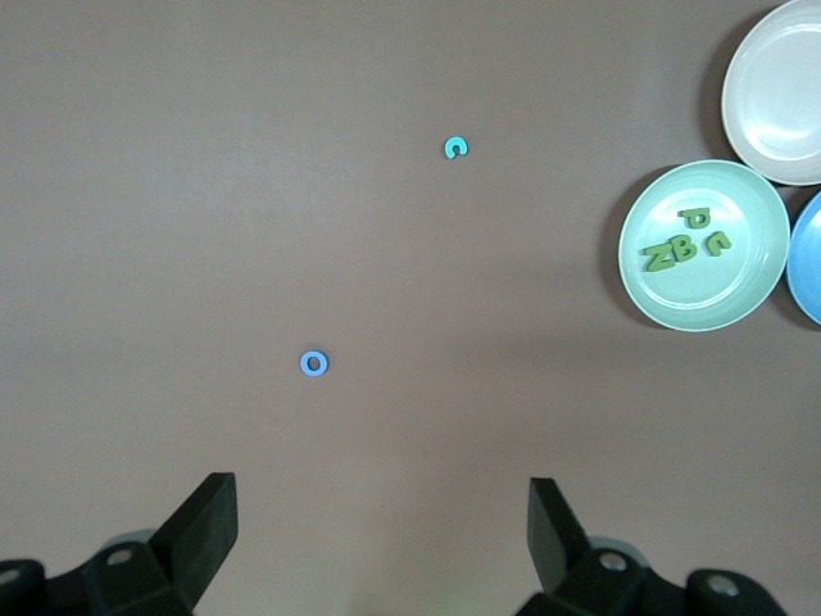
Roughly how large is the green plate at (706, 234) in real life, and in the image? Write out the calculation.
Real span ≈ 19.7 cm
Edges: (641, 308), (768, 181)
Span in pixels = sqrt((768 - 641)^2 + (308 - 181)^2) = 180 px
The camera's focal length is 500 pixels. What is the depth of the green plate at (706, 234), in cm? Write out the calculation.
Depth = focal length * real span / span in pixels = 500 * 19.7 / 180 = 54.7 cm
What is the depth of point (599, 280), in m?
0.60
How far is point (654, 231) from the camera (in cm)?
58.8
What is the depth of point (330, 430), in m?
0.64
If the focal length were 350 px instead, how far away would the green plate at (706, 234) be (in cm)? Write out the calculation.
Depth = focal length * real span / span in pixels = 350 * 19.7 / 180 = 38.3 cm
